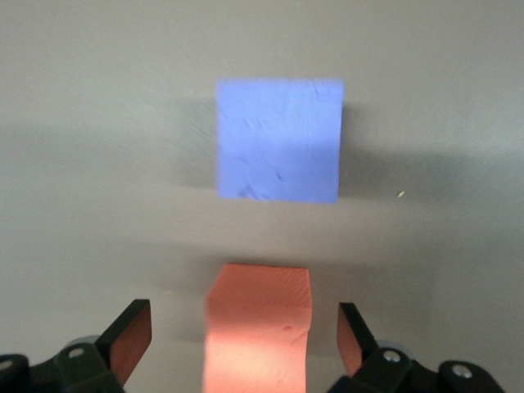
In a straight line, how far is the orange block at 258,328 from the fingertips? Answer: about 0.022 m
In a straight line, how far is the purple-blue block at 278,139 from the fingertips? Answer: about 0.094 m
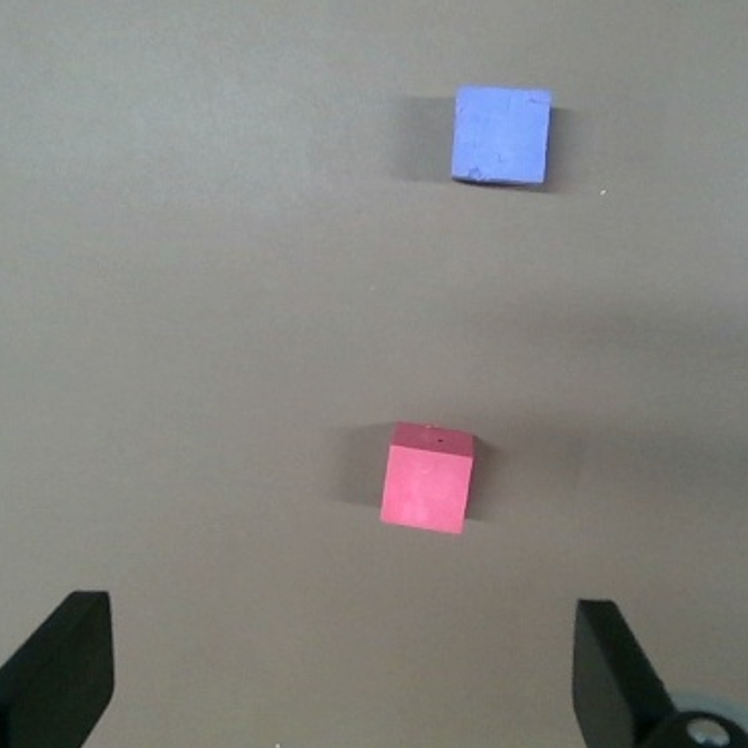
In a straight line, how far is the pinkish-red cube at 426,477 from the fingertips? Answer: about 0.401 m
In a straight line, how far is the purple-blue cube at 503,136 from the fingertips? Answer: about 0.415 m
